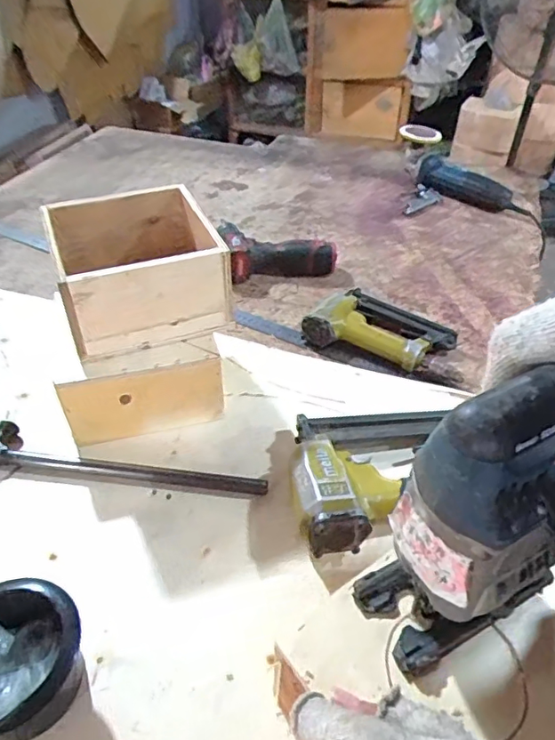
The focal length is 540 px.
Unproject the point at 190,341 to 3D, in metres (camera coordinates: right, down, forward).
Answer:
(-0.092, -0.031, 0.576)

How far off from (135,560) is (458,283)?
667mm

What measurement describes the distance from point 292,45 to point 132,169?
1747 mm

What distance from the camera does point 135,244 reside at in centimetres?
65.3

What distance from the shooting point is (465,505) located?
0.25 metres

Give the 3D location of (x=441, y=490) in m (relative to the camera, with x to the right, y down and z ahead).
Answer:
(0.079, 0.058, 0.260)

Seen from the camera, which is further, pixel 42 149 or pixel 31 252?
pixel 42 149

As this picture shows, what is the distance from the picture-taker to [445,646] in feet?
1.12

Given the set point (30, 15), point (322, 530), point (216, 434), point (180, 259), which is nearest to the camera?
point (322, 530)

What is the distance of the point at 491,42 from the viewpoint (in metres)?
2.24

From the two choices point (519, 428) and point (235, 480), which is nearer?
point (519, 428)

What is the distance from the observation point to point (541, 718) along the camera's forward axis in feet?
1.04

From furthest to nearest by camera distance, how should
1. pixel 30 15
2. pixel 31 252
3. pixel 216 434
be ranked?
pixel 30 15, pixel 31 252, pixel 216 434

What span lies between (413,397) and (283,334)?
0.22 metres

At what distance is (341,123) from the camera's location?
257.2cm

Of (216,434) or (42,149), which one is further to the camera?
(42,149)

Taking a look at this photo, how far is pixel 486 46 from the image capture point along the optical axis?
2.25 m

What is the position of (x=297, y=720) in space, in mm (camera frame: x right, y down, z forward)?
(12, 203, 312)

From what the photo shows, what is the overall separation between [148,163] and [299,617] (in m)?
1.07

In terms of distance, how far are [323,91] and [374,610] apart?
8.350ft

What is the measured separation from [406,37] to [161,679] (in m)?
2.53

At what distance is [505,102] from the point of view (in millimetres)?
2243

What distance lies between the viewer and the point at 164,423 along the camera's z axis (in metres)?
0.59
